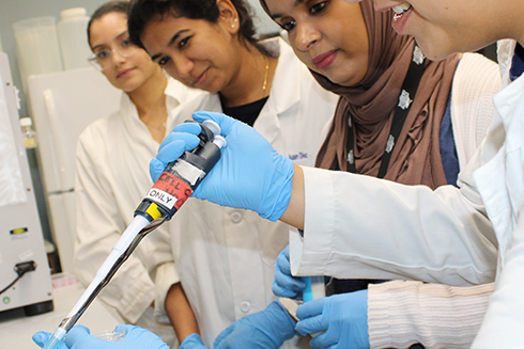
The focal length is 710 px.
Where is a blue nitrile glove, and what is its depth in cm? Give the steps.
Position in the image: (234, 167)
Edge pixels: (168, 135), (291, 194)
Apparent size = √((291 − 168)² + (194 − 135)²) = 136 px
True size ≈ 12.0 cm
Depth = focal length × true size ÷ apparent size = 710 × 12.0 ÷ 136 = 62.6 cm
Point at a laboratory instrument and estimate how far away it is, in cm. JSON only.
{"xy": [139, 227], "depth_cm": 54.5}
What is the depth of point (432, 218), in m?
0.595
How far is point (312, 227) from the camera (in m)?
0.607
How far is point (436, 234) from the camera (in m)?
0.595
